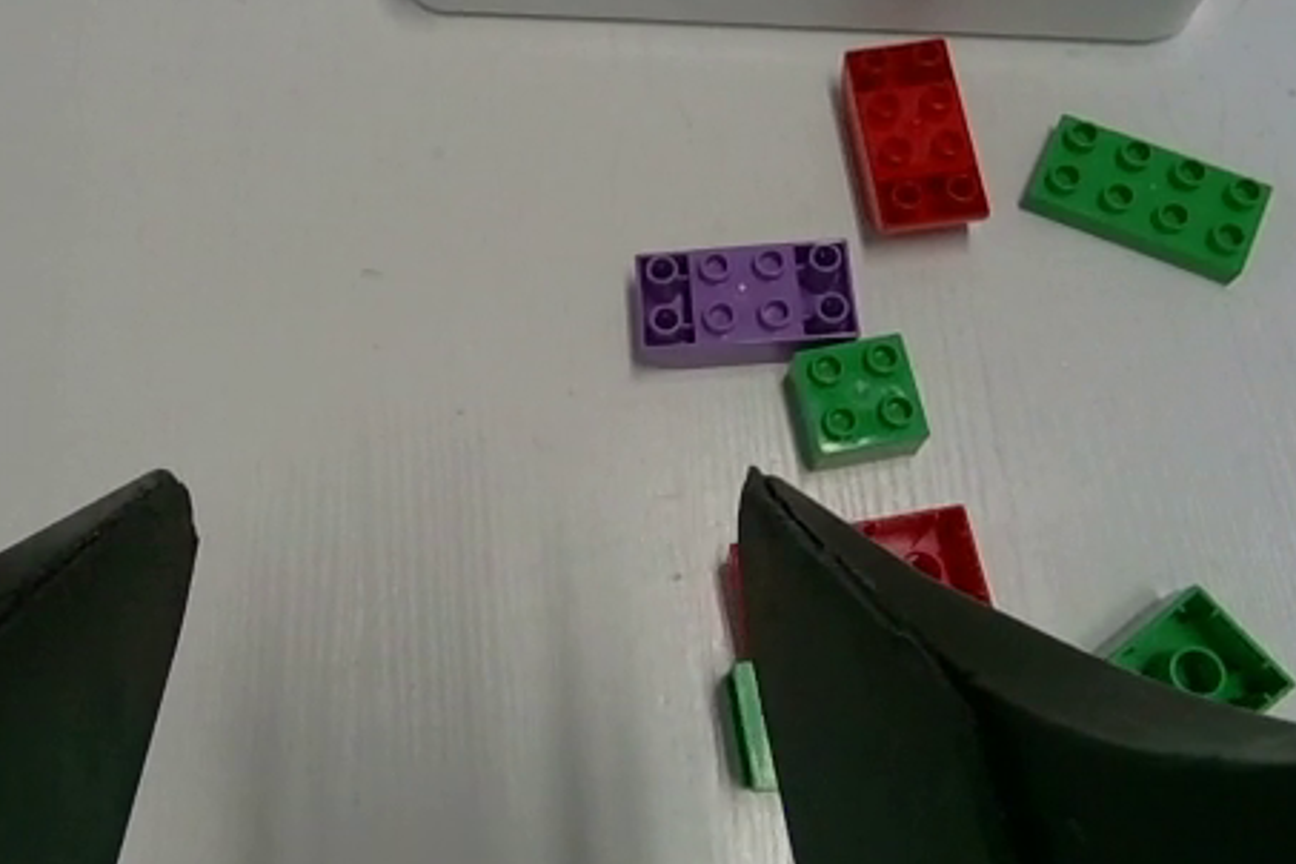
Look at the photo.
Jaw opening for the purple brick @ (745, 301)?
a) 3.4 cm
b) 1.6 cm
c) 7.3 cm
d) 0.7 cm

a

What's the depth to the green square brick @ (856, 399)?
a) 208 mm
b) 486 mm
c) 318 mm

c

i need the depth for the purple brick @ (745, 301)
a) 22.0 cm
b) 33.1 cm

b

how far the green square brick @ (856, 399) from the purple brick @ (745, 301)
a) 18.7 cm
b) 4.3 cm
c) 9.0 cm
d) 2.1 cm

b

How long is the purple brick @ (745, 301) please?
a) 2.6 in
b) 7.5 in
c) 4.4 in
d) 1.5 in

a

